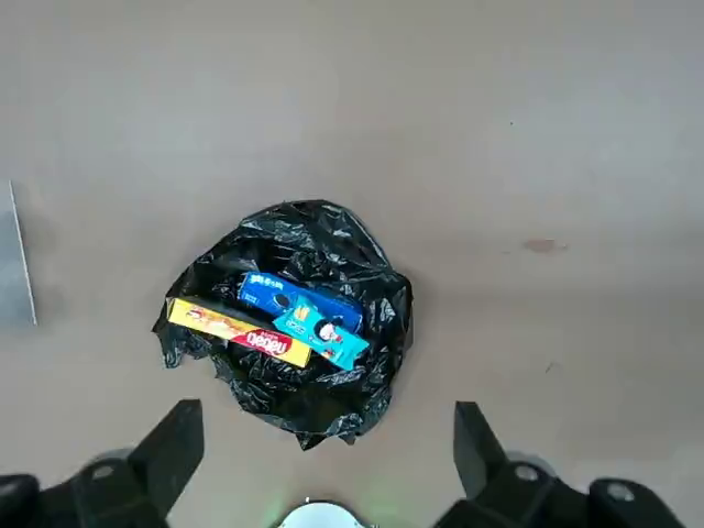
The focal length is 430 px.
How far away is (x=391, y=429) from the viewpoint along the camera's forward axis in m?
0.725

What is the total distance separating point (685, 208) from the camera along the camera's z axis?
25.89 inches

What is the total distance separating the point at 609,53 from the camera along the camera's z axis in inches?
23.98

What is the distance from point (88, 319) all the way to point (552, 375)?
76.4 centimetres

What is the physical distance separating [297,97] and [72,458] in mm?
710

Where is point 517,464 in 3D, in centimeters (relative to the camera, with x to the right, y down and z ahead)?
(3.8, 4.6, 9.9)

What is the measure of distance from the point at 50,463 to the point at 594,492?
2.963 feet

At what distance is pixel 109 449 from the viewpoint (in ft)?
2.379

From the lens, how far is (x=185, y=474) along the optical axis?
12.5cm

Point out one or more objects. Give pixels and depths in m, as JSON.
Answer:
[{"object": "blue pouch", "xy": [298, 304], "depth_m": 0.587}]

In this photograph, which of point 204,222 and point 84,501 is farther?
point 204,222

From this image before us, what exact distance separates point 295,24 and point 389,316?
0.438 meters

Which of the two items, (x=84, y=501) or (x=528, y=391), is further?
(x=528, y=391)

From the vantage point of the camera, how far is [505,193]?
0.648 meters

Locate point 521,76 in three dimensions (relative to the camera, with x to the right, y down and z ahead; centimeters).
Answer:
(24.3, -28.0, 61.3)

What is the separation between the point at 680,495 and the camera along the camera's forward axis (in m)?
0.757

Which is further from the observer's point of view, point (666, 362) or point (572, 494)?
point (666, 362)

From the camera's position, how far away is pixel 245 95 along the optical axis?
2.010 feet
